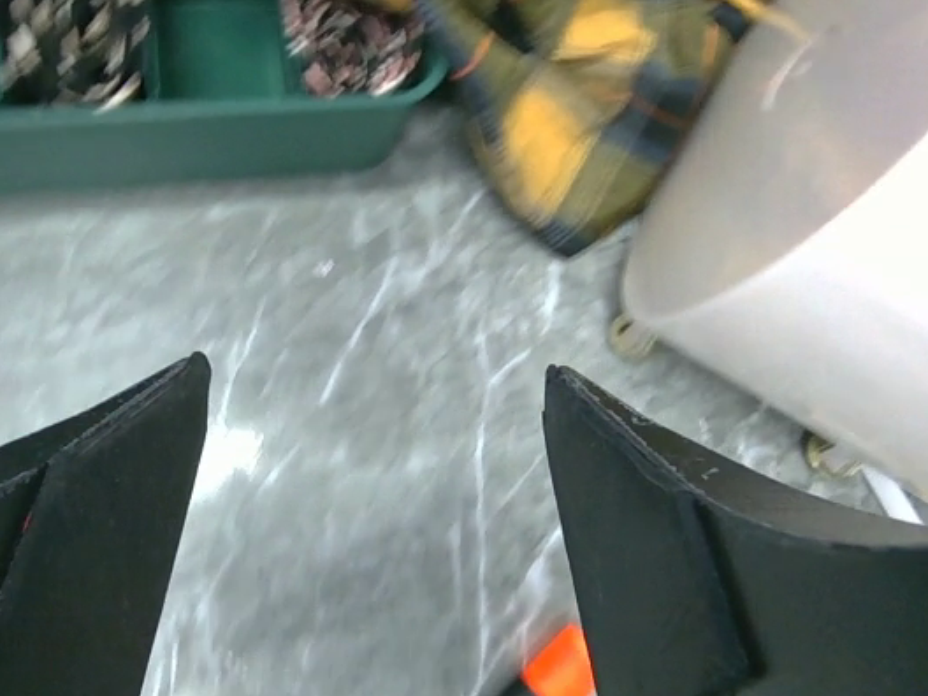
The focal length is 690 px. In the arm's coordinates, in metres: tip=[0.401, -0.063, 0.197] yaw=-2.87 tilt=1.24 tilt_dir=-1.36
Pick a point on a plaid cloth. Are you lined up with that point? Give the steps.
Plaid cloth: pixel (586, 0)
Spot straight below the gripper: (312, 468)
Error right in the picture: about 0.121 m
Error up in the picture: about 0.232 m
Picture right, in the arm's axes = (cos(yaw), sin(yaw)) = (cos(-2.87), sin(-2.87)) = (-0.963, -0.268)
Picture up, in the arm's axes = (-sin(yaw), cos(yaw)) = (0.268, -0.963)
Move = error right * picture right + error up * picture up = 0.121 * (-0.963, -0.268) + 0.232 * (0.268, -0.963) = (-0.054, -0.256) m
Goal = tip + move = (0.401, -0.063) + (-0.054, -0.256) = (0.347, -0.319) m
Distance to move = sqrt((-0.054)^2 + (-0.256)^2) = 0.262 m
Lined up (within 0.02 m)? 0.262 >= 0.02, so no
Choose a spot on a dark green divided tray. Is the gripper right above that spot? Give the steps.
Dark green divided tray: pixel (225, 111)
Spot straight below the gripper: (312, 468)
Error right in the picture: about -0.048 m
Error up in the picture: about 0.126 m
Picture right, in the arm's axes = (cos(yaw), sin(yaw)) = (cos(-2.87), sin(-2.87)) = (-0.963, -0.268)
Picture up, in the arm's axes = (-sin(yaw), cos(yaw)) = (0.268, -0.963)
Move = error right * picture right + error up * picture up = -0.048 * (-0.963, -0.268) + 0.126 * (0.268, -0.963) = (0.080, -0.108) m
Goal = tip + move = (0.401, -0.063) + (0.080, -0.108) = (0.481, -0.171) m
Distance to move = sqrt(0.080^2 + (-0.108)^2) = 0.134 m
Lined up (within 0.02 m)? 0.134 >= 0.02, so no
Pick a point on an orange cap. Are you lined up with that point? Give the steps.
Orange cap: pixel (558, 677)
Spot straight below the gripper: (312, 468)
Error right in the picture: about 0.111 m
Error up in the picture: about -0.087 m
Picture right, in the arm's axes = (cos(yaw), sin(yaw)) = (cos(-2.87), sin(-2.87)) = (-0.963, -0.268)
Picture up, in the arm's axes = (-sin(yaw), cos(yaw)) = (0.268, -0.963)
Move = error right * picture right + error up * picture up = 0.111 * (-0.963, -0.268) + (-0.087) * (0.268, -0.963) = (-0.130, 0.054) m
Goal = tip + move = (0.401, -0.063) + (-0.130, 0.054) = (0.271, -0.009) m
Distance to move = sqrt((-0.130)^2 + 0.054^2) = 0.141 m
Lined up (within 0.02 m)? 0.141 >= 0.02, so no
